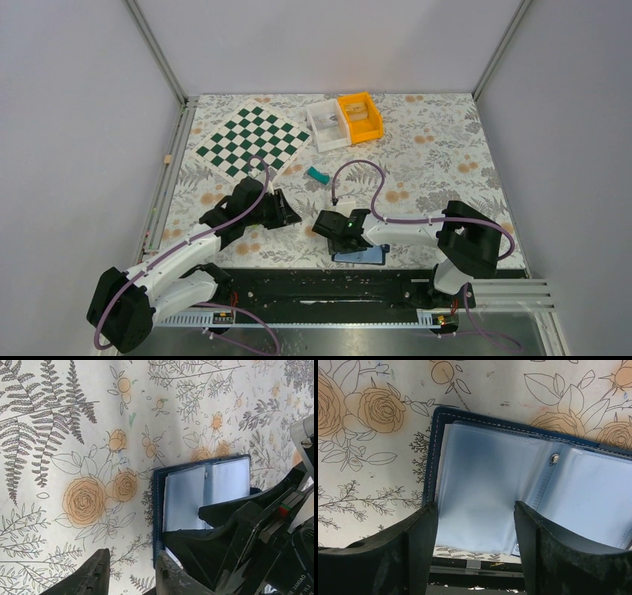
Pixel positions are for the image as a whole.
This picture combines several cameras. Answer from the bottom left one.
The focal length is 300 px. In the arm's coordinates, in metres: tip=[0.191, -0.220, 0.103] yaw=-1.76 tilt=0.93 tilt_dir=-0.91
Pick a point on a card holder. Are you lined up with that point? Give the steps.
Card holder: at (193, 491)
Where the gripper would land if it went straight down: (47, 521)
Error right in the image ~ 0.152 m
Error up in the image ~ 0.010 m
Image right, in the arm's axes = (cos(yaw), sin(yaw)) = (cos(-1.76), sin(-1.76)) = (-0.188, -0.982)
Image up, in the arm's axes = (-sin(yaw), cos(yaw)) = (0.982, -0.188)
Move = error right * image right + error up * image up = 0.152 * (-0.188, -0.982) + 0.010 * (0.982, -0.188) = (-0.019, -0.151) m
Target = tip + move = (0.191, -0.220) + (-0.019, -0.151) = (0.172, -0.371) m
Distance to move = sqrt((-0.019)**2 + (-0.151)**2) = 0.152 m
Lined up (within 0.02 m)? 0.152 >= 0.02, so no
